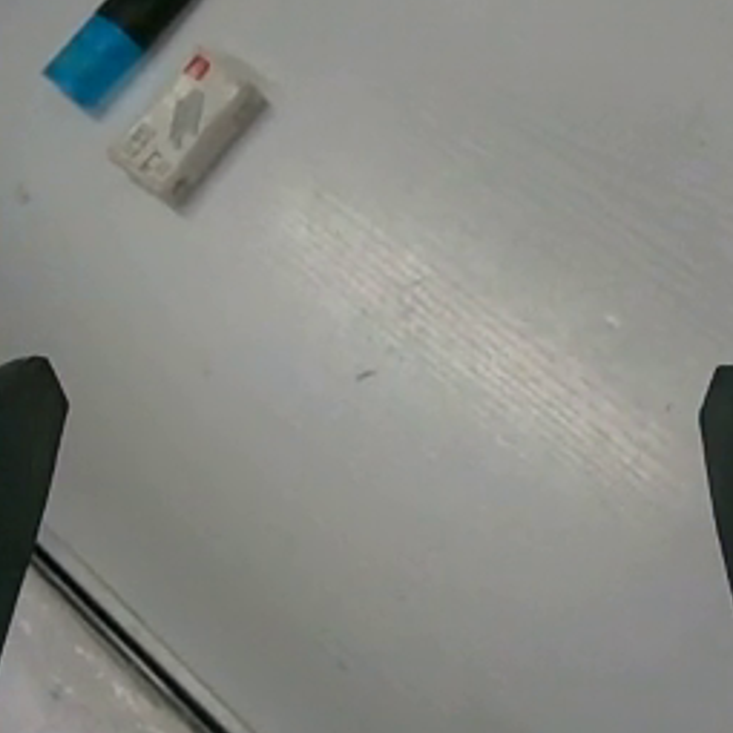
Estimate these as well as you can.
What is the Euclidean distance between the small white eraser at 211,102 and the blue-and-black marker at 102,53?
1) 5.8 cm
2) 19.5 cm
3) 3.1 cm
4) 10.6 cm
1
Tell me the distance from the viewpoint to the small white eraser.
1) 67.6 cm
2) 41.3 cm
2
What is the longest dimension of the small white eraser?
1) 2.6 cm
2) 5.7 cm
2
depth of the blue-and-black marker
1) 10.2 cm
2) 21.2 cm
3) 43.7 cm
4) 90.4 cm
3
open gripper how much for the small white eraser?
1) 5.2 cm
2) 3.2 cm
2
